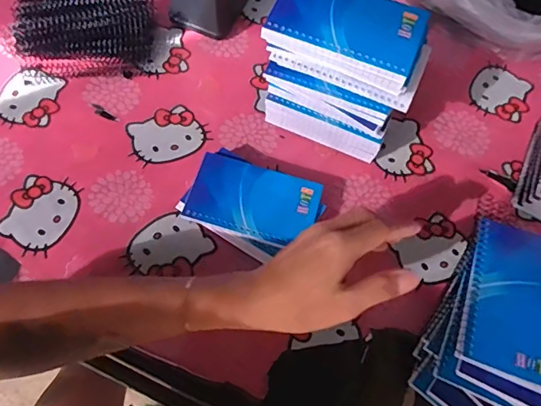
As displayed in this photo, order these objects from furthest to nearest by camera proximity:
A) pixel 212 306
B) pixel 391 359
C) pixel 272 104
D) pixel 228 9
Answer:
1. pixel 228 9
2. pixel 272 104
3. pixel 391 359
4. pixel 212 306

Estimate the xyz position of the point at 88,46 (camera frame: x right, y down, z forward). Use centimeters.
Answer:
(-22.2, -18.9, 56.7)

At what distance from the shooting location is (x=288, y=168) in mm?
555

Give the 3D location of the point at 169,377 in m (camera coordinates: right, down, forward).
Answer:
(-0.097, 0.164, 0.442)

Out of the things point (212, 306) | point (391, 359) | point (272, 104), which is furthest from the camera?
point (272, 104)

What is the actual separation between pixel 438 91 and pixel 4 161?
0.53 m

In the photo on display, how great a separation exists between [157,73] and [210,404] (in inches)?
15.32

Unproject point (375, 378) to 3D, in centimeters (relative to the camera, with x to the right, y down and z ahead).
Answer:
(9.7, 16.7, 46.0)

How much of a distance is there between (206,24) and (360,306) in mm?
410

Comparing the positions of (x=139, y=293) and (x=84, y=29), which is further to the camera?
(x=84, y=29)

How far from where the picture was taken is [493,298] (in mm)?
410

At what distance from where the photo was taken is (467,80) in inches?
25.21

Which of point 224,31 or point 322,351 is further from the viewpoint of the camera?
point 224,31

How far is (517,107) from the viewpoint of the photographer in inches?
24.74

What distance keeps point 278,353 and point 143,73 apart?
369mm

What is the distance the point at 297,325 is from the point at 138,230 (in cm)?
22.5

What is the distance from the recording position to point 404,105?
445 millimetres

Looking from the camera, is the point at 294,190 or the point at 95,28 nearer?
the point at 294,190

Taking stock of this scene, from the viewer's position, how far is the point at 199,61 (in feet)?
1.99

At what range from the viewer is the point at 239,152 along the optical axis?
1.818 ft

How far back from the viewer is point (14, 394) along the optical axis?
122.1cm

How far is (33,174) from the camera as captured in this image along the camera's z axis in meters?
0.51

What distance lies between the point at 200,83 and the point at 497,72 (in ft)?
1.27
